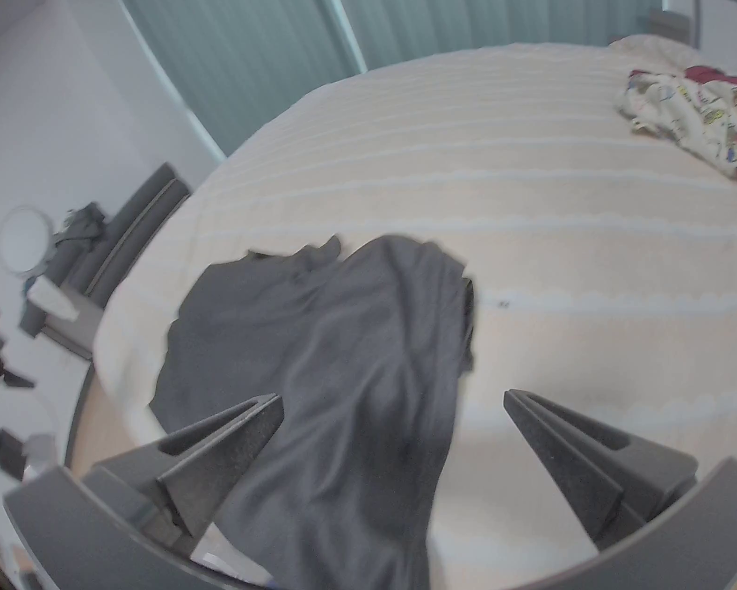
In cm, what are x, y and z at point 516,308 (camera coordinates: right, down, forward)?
(10.0, 1.0, 14.8)

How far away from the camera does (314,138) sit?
48.2 centimetres

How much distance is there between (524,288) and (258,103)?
2.126 metres

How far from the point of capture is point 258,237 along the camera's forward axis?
1.054 ft

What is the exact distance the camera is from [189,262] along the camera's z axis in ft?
1.247

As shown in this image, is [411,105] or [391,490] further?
[411,105]

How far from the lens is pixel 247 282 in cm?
23.2

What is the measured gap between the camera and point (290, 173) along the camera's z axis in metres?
0.406

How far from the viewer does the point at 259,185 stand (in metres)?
0.436

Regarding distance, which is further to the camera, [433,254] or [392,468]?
[433,254]

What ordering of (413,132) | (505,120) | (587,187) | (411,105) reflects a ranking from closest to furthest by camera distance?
(587,187) → (505,120) → (413,132) → (411,105)

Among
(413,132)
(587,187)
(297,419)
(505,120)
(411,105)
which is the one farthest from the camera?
(411,105)

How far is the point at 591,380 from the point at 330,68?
1.793 meters

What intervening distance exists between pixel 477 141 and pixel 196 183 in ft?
7.631

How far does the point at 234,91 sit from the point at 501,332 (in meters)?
2.235

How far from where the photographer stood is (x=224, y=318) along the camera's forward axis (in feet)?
0.725

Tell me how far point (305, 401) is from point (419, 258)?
0.389 ft

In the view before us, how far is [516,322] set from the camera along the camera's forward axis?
5.66 inches

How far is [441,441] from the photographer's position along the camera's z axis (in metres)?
0.120

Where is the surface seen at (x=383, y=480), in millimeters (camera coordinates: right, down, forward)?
(7, 102, 115)

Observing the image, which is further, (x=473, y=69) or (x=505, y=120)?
(x=473, y=69)

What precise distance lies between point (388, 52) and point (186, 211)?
1327 mm

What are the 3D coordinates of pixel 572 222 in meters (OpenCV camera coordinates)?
(0.172, -0.059, 0.158)
